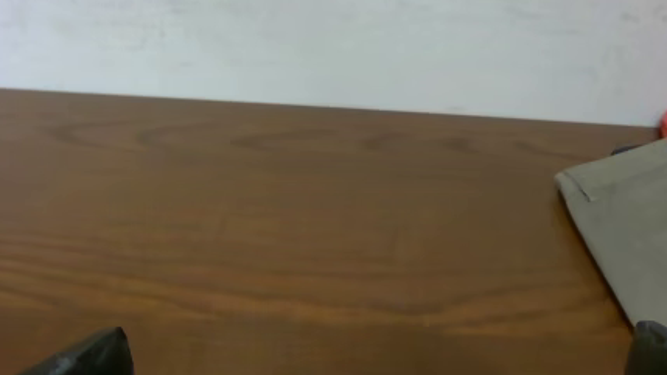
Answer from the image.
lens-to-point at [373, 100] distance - 0.604 m
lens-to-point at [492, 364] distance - 0.294 m
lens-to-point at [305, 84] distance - 0.600 m
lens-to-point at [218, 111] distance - 0.594 m
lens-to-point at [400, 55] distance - 0.572 m
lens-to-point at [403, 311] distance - 0.330 m
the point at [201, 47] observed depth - 0.588 m
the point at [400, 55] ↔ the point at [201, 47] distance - 0.228 m
